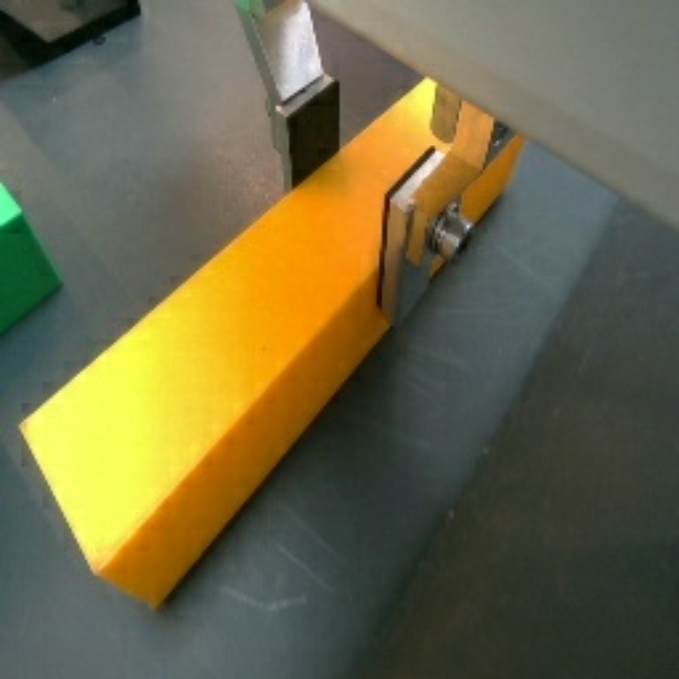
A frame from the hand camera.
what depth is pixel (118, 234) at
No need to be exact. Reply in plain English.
Its depth is about 0.18 m.

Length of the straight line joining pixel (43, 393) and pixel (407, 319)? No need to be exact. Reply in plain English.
Somewhere around 0.14 m.

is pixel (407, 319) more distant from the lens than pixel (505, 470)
Yes.

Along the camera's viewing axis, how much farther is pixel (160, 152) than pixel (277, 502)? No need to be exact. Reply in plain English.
0.07 m more distance.

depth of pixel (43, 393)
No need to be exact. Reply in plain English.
0.15 m.

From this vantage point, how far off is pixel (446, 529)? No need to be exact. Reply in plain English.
Close to 0.12 m.

